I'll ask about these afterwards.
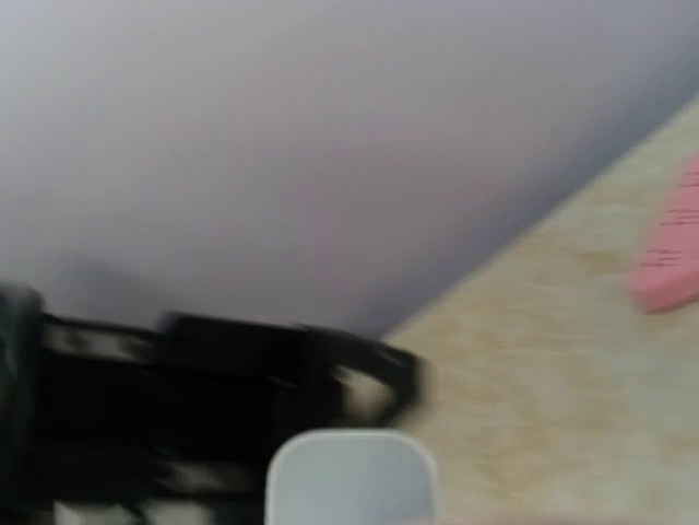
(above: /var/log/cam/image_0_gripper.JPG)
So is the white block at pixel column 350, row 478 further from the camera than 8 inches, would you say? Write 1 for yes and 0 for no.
0
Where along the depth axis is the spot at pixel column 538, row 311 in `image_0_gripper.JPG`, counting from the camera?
about 19.9 inches
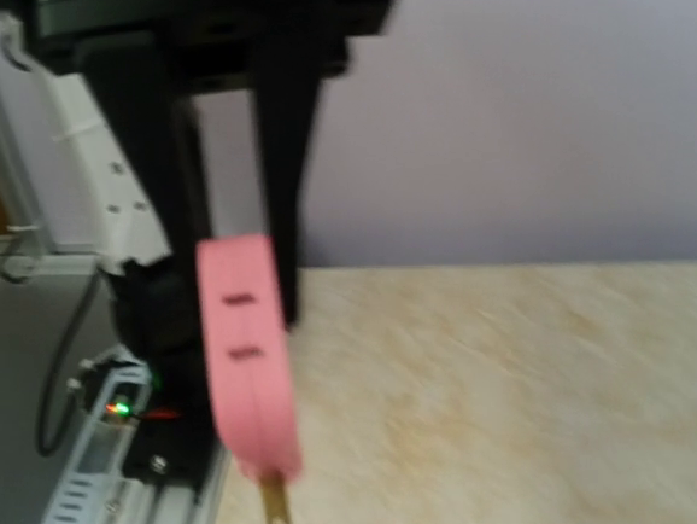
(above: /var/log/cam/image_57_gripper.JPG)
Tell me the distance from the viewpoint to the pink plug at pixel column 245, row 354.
about 5.1 inches
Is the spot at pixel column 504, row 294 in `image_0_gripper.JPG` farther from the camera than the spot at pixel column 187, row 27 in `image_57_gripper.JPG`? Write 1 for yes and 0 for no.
1
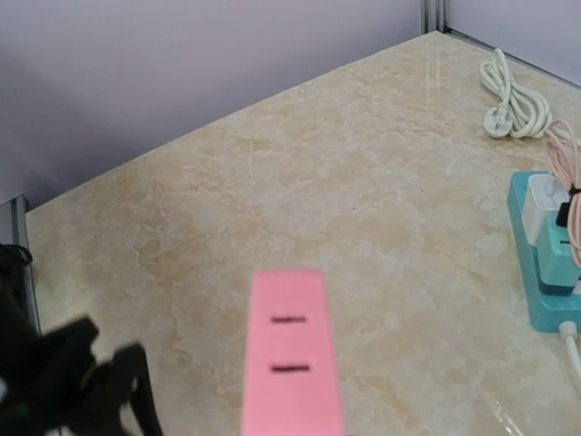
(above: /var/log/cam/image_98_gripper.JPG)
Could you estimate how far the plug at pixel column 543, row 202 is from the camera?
about 12.7 inches
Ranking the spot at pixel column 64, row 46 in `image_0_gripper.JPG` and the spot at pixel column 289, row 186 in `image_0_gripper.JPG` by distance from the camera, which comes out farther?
the spot at pixel column 289, row 186 in `image_0_gripper.JPG`
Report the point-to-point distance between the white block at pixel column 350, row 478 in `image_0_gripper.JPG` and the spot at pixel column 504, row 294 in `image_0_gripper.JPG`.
about 19.3 inches
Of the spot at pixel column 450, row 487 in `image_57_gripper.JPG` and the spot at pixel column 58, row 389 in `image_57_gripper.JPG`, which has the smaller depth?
the spot at pixel column 450, row 487 in `image_57_gripper.JPG`
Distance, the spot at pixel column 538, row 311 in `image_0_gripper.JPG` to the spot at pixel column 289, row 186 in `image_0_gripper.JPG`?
about 10.7 inches
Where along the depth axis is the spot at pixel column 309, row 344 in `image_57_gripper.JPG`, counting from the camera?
about 21.9 inches
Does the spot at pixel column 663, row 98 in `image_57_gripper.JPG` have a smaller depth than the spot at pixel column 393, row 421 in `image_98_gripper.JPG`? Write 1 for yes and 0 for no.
0
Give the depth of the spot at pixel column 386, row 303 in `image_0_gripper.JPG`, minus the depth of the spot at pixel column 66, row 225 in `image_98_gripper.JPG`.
5.5 inches
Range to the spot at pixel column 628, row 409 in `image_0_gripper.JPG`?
about 15.4 inches
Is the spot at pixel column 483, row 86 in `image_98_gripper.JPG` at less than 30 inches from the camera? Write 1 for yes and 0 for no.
1
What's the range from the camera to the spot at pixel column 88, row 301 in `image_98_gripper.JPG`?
about 17.0 inches
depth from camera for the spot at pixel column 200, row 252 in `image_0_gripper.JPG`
about 23.2 inches
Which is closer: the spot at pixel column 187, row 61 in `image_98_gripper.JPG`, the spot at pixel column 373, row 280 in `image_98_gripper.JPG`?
the spot at pixel column 373, row 280 in `image_98_gripper.JPG`
